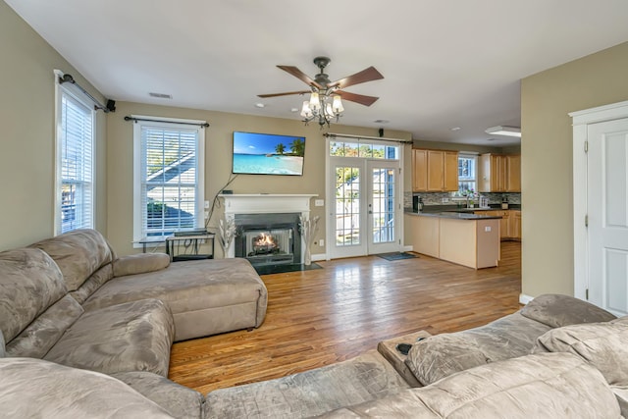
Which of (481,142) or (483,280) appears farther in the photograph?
(481,142)

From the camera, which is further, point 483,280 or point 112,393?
point 483,280

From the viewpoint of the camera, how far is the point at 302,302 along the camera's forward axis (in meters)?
3.26

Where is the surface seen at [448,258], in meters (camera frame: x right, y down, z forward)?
(2.62, 0.95, 5.29)

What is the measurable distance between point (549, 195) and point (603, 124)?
0.80 metres

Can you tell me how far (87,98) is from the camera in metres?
3.26

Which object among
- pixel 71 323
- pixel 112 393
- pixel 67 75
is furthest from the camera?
pixel 67 75

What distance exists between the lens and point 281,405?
1027mm

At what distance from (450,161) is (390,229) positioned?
103 inches

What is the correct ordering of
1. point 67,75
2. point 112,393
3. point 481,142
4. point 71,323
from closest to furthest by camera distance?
point 112,393 → point 71,323 → point 67,75 → point 481,142

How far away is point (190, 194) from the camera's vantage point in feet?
14.6

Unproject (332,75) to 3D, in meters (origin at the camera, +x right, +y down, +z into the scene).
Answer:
(0.21, -1.53, 3.10)

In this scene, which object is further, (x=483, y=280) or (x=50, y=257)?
(x=483, y=280)

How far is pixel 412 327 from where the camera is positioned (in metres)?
2.64

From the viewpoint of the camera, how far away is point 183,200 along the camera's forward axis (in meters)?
4.39

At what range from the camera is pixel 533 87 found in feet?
10.2

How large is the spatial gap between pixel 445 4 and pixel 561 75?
74.4 inches

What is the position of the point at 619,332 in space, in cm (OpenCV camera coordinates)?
(90, 36, 80)

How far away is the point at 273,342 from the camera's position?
7.76 feet

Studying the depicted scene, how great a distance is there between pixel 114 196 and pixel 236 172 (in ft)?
5.95

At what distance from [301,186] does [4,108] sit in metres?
3.78

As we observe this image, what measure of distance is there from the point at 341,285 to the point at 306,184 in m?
2.09

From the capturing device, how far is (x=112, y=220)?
405 centimetres
